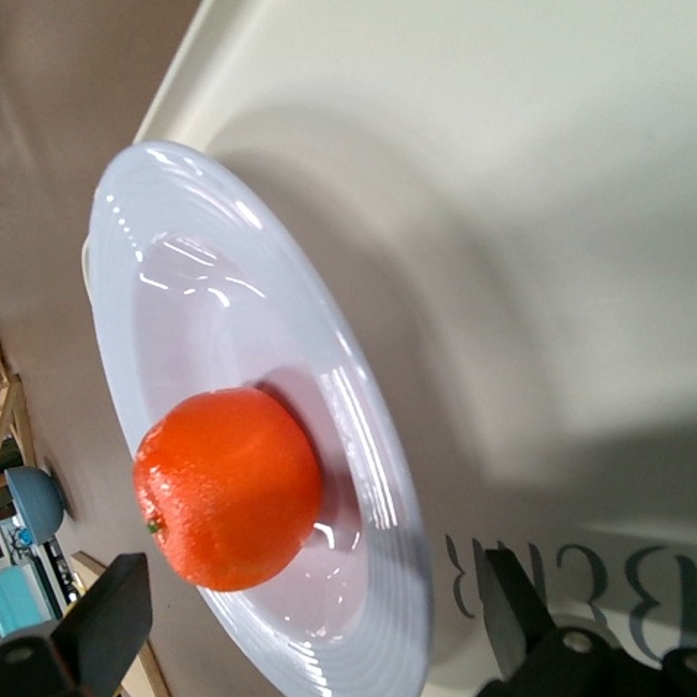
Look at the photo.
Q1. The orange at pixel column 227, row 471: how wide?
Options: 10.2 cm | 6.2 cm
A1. 6.2 cm

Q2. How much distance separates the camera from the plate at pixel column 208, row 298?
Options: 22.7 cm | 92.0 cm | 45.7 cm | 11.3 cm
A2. 22.7 cm

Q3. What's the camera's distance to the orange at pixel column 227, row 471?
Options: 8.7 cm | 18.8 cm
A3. 18.8 cm

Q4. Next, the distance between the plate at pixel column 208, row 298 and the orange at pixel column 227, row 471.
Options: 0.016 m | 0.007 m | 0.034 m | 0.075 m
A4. 0.075 m

